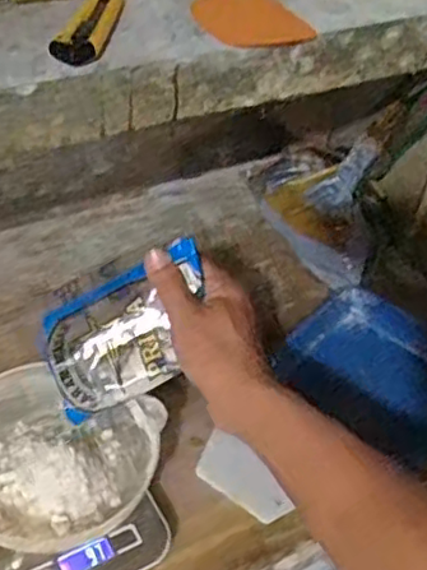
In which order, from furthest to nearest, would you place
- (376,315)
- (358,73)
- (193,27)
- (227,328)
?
1. (376,315)
2. (358,73)
3. (193,27)
4. (227,328)

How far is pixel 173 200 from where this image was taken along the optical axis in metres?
0.91

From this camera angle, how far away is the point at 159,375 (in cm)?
57.0

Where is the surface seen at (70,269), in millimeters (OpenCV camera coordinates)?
(-163, -18, 850)

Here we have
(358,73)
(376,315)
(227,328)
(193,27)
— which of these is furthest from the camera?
(376,315)

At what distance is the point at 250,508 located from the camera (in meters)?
0.65

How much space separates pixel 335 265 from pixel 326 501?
1.324ft

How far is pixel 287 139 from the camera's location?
0.98 meters

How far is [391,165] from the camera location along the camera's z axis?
85.4 cm

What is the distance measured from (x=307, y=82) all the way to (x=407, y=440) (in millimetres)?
376

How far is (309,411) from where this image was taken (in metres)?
0.48

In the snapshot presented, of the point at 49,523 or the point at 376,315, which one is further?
the point at 376,315

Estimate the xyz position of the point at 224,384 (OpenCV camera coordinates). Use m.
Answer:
(0.007, 0.067, 0.509)

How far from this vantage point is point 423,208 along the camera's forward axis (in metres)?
0.85

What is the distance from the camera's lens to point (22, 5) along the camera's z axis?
0.60m

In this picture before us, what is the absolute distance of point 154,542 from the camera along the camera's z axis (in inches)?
23.60

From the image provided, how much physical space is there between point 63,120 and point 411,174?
1.499 feet

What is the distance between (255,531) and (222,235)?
37.0 centimetres

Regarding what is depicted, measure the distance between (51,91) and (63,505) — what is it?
317mm

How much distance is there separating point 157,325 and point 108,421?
13.5cm

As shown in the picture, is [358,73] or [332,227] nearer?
[358,73]

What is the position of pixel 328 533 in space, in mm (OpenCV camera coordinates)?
(69, 150, 463)

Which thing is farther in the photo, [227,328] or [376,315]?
[376,315]
